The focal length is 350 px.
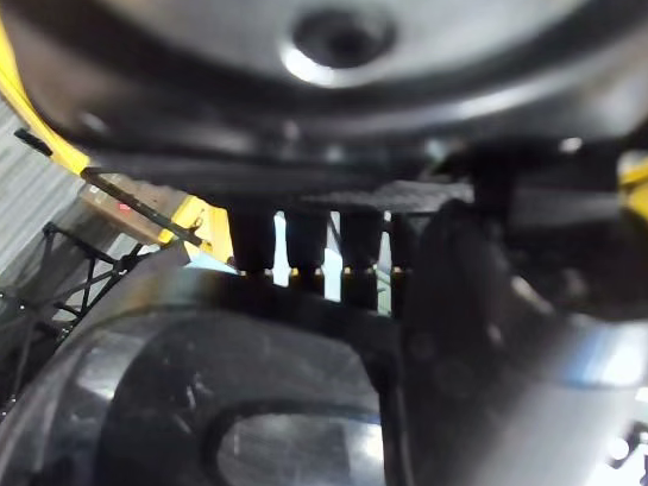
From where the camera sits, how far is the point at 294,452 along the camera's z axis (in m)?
0.098

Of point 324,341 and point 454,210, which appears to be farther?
point 324,341

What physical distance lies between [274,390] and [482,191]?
71 mm

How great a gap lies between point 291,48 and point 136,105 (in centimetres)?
2.1

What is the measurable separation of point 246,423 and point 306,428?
0.017 m

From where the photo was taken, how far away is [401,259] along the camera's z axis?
0.110 meters

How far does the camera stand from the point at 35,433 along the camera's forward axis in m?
0.095

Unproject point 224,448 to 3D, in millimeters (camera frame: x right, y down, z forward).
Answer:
(-30, 61, 100)

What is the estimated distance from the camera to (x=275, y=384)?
0.091 metres

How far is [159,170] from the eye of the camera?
56 mm

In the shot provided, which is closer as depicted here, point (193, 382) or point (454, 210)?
point (454, 210)

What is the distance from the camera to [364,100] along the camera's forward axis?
0.046 m

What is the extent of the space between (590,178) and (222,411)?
0.098 meters

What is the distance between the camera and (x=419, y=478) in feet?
0.196

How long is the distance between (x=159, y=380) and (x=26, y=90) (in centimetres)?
7.4

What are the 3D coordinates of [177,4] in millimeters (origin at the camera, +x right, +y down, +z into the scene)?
(-16, -26, 42)

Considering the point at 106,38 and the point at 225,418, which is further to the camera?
the point at 225,418

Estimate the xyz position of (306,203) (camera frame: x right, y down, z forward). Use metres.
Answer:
(-0.004, -0.009, 0.087)

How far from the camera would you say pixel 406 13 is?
41 mm

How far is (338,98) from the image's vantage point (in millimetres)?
46

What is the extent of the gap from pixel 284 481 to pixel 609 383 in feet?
0.315
